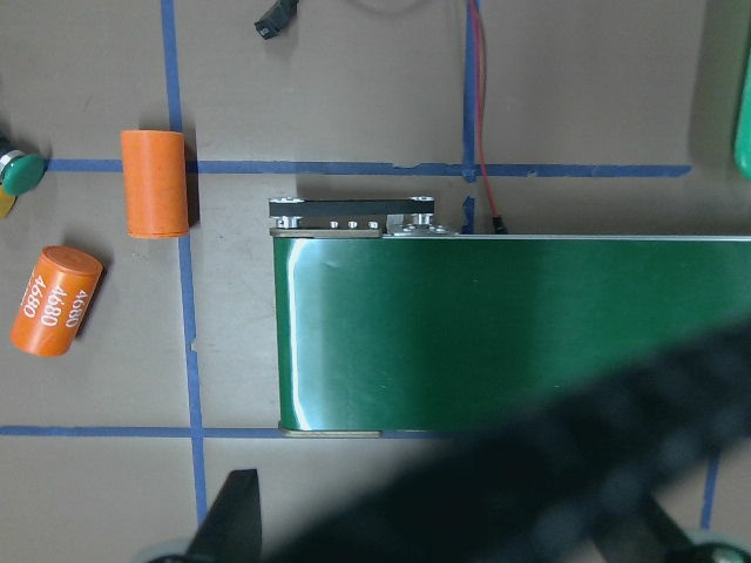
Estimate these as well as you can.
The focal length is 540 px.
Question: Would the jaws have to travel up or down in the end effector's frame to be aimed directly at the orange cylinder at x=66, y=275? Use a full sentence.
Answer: For pointing at the orange cylinder at x=66, y=275, the required vertical shift in gripper coordinates is up.

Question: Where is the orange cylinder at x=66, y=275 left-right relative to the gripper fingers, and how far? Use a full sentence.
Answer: Relative to the jaws, the side-to-side position of the orange cylinder at x=66, y=275 is 26.1 centimetres left.

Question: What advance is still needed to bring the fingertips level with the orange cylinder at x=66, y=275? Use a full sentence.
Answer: The remaining forward travel before the fingers are even with the orange cylinder at x=66, y=275 is 27.1 centimetres.

